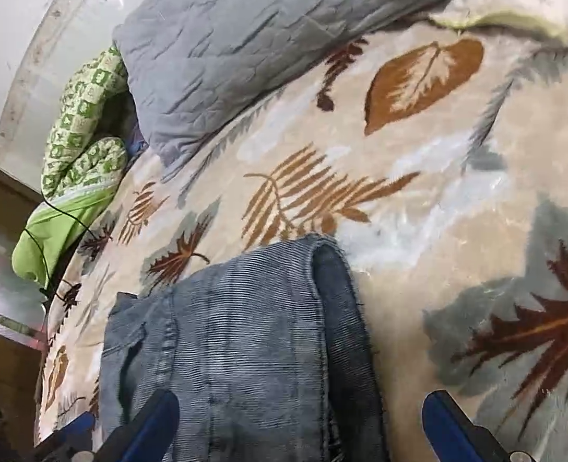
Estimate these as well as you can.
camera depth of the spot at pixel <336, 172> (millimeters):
263
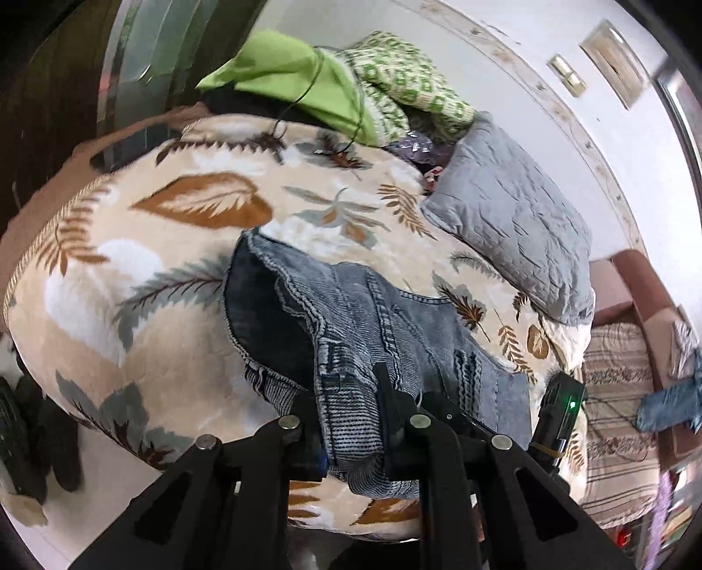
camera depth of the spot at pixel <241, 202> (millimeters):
286
